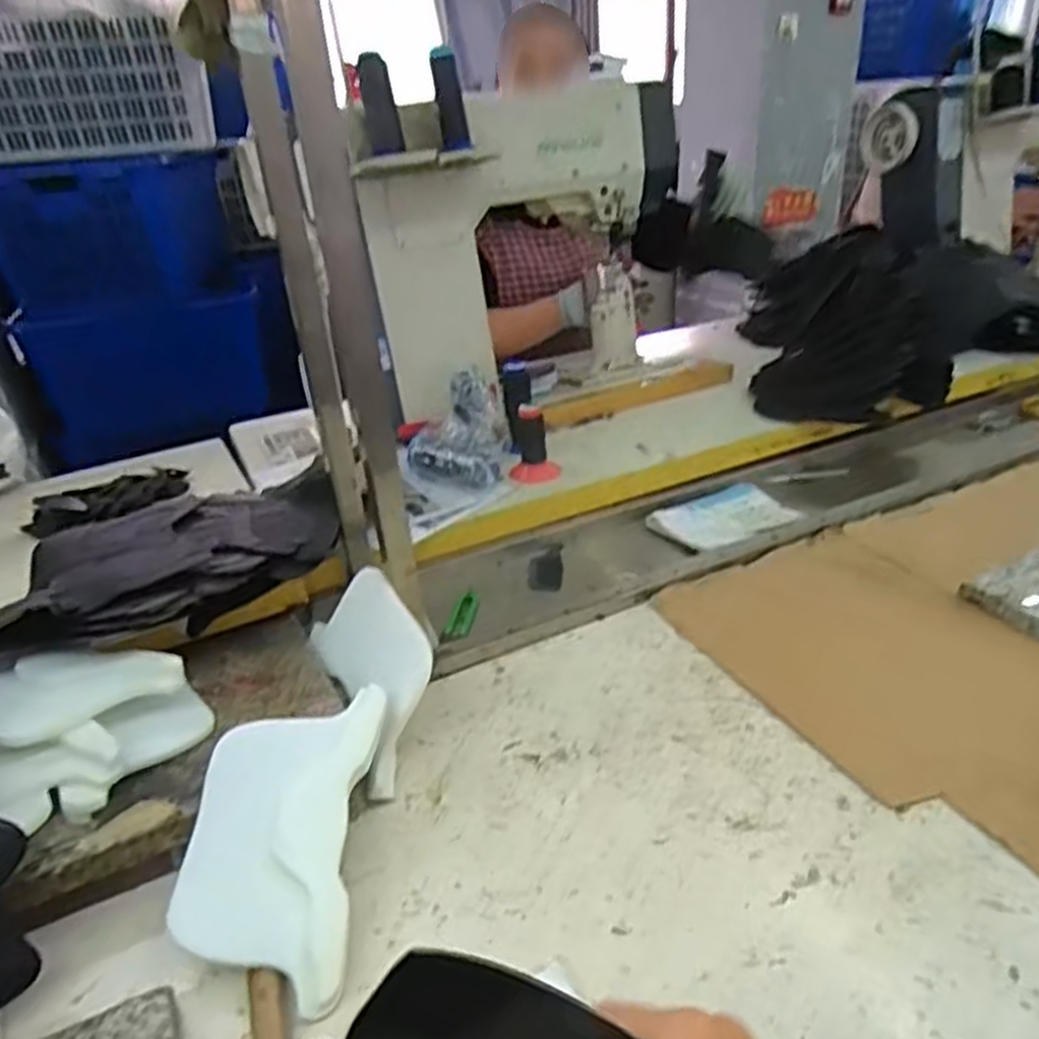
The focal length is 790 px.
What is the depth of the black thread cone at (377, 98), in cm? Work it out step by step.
Edges: (368, 51), (389, 155)
Real size ≈ 12.7 cm
Size in pixels = √((389 - 368)² + (155 - 51)²) = 106 px
Distance from the camera = focal length · real size / size in pixels = 790 · 12.7 / 106 = 94.7 cm
